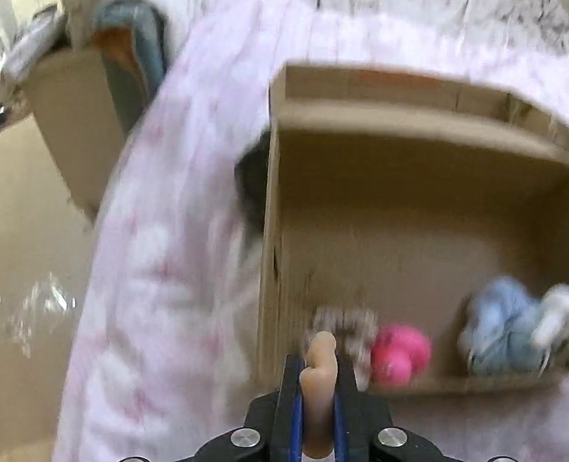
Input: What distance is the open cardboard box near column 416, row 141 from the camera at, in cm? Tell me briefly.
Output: The camera is 26.5cm from the open cardboard box near column 416, row 141.
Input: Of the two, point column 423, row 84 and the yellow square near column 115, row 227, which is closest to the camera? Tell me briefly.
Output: I don't see a yellow square.
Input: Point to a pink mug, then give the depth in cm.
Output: I don't see any pink mug in this image.
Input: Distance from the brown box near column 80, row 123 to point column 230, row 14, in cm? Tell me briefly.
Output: I get 42.8cm.
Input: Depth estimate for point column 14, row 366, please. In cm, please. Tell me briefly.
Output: Looks like 76.6cm.
